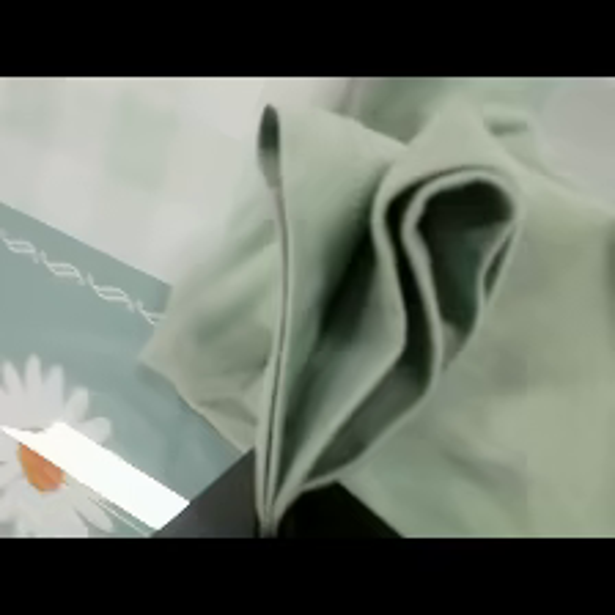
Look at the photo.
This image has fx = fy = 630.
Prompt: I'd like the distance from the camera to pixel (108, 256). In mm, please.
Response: About 334 mm.

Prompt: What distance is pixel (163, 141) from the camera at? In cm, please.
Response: About 31.3 cm.

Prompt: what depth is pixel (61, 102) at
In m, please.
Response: About 0.343 m.

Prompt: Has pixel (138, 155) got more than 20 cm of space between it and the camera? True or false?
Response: True.

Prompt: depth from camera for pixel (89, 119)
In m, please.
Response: About 0.334 m.

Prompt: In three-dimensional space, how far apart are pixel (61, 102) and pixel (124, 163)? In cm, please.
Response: About 5.6 cm.

